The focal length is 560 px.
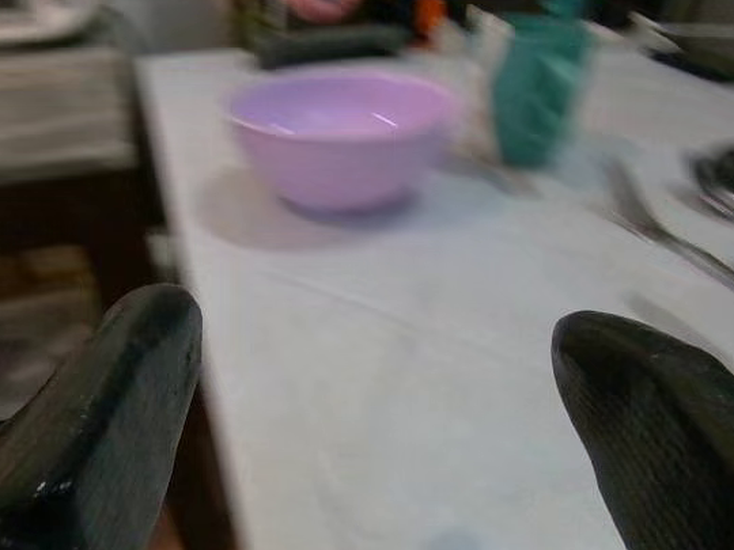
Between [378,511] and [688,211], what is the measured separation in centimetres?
30.1

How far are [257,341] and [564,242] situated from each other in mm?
192

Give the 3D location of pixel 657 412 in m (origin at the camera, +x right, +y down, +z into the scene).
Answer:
(0.037, 0.018, 0.072)

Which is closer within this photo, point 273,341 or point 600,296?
point 273,341

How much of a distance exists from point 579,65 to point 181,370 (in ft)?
1.143

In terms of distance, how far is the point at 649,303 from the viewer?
284 mm

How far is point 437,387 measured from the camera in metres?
0.233

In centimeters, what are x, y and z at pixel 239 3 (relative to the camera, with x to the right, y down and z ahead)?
(-20.8, -44.3, 90.2)

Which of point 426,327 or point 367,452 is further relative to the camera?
point 426,327

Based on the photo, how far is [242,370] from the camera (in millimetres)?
239

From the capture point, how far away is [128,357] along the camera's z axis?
69mm

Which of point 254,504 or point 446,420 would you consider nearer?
point 254,504

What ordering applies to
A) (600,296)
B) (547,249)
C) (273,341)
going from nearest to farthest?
1. (273,341)
2. (600,296)
3. (547,249)

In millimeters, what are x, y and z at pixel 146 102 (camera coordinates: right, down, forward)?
(-231, -180, 573)

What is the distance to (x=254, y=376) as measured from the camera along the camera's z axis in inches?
9.29

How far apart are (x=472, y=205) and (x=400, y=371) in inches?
6.47

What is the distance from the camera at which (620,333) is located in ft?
0.282

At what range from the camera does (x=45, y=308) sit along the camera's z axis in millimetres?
942

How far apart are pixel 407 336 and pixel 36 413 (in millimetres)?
208

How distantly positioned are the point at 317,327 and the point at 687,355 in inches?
7.86

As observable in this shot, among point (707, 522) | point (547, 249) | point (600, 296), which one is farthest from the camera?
point (547, 249)

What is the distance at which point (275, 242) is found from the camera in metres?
0.327

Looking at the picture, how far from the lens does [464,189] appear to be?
389mm
